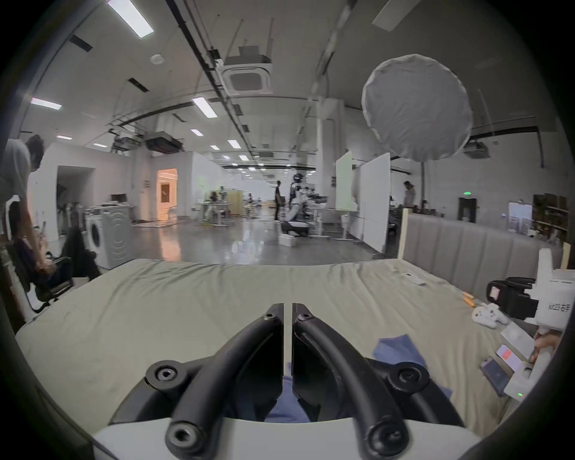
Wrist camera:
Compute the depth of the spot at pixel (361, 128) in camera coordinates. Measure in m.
Around 6.026 metres.
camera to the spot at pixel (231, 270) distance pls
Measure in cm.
The spot at pixel (231, 270) sits about 88.3 centimetres away.
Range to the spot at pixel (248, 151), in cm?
The depth is 736.9 centimetres.
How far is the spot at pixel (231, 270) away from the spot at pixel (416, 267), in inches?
That's roughly 45.1 inches.
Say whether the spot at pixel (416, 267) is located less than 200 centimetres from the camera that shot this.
Yes.
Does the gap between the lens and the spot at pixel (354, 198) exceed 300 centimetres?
Yes.
